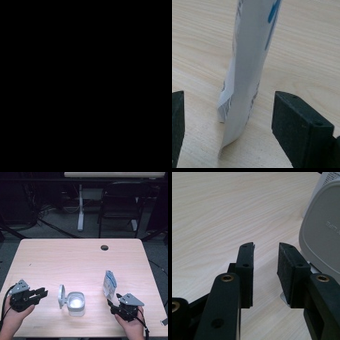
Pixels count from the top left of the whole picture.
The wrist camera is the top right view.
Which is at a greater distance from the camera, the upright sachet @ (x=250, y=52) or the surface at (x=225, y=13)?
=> Farther: the surface at (x=225, y=13)
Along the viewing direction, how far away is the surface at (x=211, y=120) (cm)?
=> Estimated at 17.3 cm.
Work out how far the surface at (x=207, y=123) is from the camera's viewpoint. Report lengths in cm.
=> The depth is 17.0 cm.
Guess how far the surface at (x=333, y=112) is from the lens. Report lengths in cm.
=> Approximately 20.6 cm.
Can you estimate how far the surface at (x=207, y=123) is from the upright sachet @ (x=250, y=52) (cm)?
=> Just about 10.1 cm.
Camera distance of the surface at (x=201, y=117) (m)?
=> Its depth is about 0.173 m.
